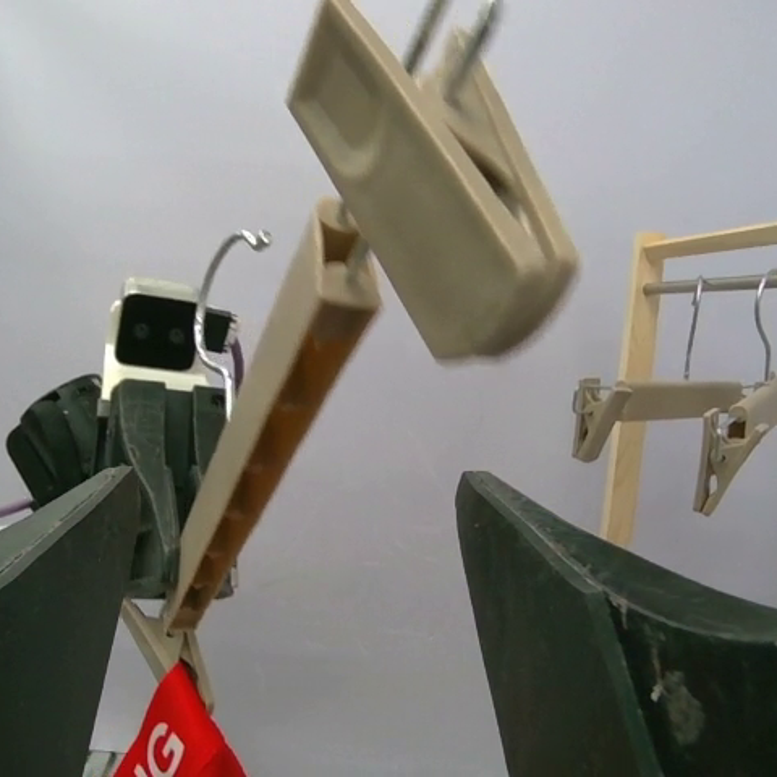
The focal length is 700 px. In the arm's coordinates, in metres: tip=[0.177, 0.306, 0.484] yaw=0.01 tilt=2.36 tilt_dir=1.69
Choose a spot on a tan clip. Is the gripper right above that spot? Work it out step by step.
Tan clip: at (479, 263)
Going straight down, the gripper lands at: (292, 481)
Error right in the image: about 0.019 m
Error up in the image: about -0.062 m, ignoring height (the point only appears above the landing spot because of the viewpoint)
Image right, in the arm's axes = (cos(yaw), sin(yaw)) = (cos(0.01), sin(0.01)) = (1.000, 0.010)
Image up, in the arm's axes = (-sin(yaw), cos(yaw)) = (-0.010, 1.000)
Move = error right * image right + error up * image up = 0.019 * (1.000, 0.010) + (-0.062) * (-0.010, 1.000) = (0.020, -0.062) m
Goal = tip + move = (0.177, 0.306) + (0.020, -0.062) = (0.197, 0.244) m
Distance to move = sqrt(0.020^2 + (-0.062)^2) = 0.065 m
Lined up (within 0.02 m)? 0.065 >= 0.02, so no
